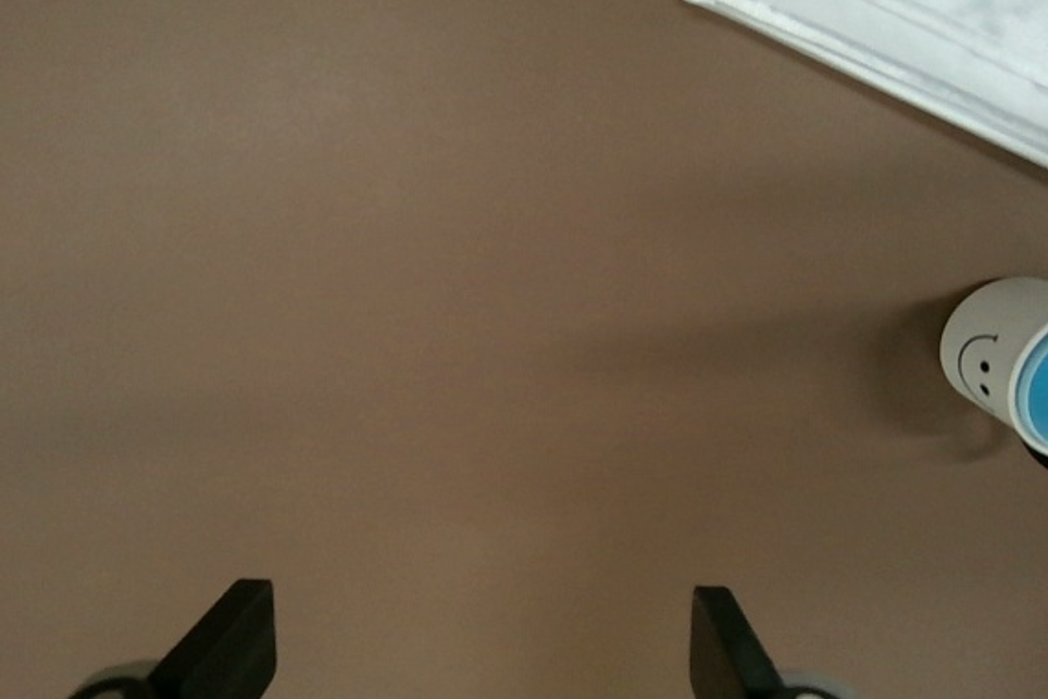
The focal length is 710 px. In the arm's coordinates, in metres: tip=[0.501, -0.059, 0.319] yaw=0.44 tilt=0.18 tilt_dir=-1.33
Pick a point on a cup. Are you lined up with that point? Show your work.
Cup: pixel (1026, 342)
Going straight down, the gripper lands at: (529, 317)
Error right in the image ≈ 0.279 m
Error up in the image ≈ -0.001 m
Image right, in the arm's axes = (cos(yaw), sin(yaw)) = (cos(0.44), sin(0.44)) = (0.905, 0.426)
Image up, in the arm's axes = (-sin(yaw), cos(yaw)) = (-0.426, 0.905)
Move = error right * image right + error up * image up = 0.279 * (0.905, 0.426) + (-0.001) * (-0.426, 0.905) = (0.253, 0.118) m
Goal = tip + move = (0.501, -0.059) + (0.253, 0.118) = (0.754, 0.059) m
Length of the move = sqrt(0.253^2 + 0.118^2) = 0.279 m
Lined up (within 0.02 m)? 0.279 >= 0.02, so no
